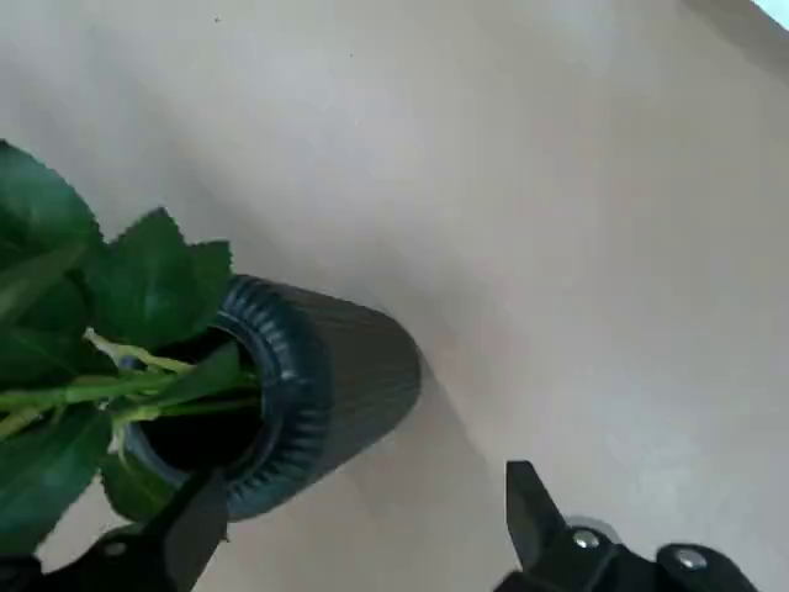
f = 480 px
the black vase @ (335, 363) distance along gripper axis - 5.2 cm
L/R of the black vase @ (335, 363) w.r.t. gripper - Left
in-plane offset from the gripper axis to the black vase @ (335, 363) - 1.7 cm left, 2.1 cm up
